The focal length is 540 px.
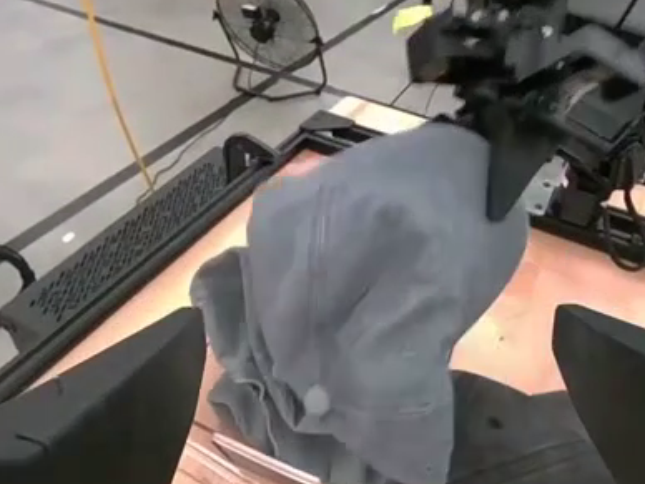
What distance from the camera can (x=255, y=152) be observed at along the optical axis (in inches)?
27.86

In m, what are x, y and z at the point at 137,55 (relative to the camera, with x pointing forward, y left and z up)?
(3.075, 1.074, 1.077)

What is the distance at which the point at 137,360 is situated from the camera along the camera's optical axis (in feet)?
0.268

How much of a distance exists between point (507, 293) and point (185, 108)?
92.85 inches

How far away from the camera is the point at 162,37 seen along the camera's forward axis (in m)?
3.289

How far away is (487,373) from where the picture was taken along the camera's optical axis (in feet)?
1.629

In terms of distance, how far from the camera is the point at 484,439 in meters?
0.369

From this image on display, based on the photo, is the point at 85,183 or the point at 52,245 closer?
the point at 52,245

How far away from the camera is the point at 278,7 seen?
8.387ft

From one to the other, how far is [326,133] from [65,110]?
2.240m

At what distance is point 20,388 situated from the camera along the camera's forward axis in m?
0.449

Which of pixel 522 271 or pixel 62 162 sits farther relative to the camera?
pixel 62 162

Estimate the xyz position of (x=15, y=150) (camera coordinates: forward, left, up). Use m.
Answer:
(2.285, 1.317, 0.392)

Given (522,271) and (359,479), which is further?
(522,271)

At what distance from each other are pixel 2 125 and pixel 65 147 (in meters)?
0.373

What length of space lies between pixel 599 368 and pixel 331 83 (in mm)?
2969

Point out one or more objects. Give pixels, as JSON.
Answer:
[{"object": "grey-blue hat", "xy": [359, 306]}]

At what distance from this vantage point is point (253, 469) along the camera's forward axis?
417 millimetres
